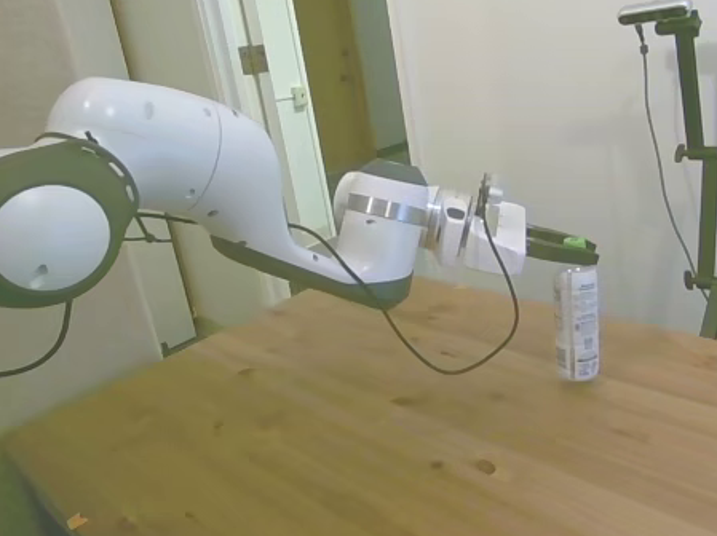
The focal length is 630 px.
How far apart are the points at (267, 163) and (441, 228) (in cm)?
27.4
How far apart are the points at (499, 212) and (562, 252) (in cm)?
10.9
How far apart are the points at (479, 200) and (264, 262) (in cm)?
37.4
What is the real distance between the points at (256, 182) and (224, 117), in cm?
6.6
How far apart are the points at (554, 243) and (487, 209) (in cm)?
11.5
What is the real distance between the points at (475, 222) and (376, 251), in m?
0.136
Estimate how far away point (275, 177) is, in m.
0.608
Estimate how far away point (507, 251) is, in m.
0.750
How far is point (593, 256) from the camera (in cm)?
82.4
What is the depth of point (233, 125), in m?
0.571
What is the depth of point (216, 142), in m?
0.550
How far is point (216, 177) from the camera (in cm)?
55.5
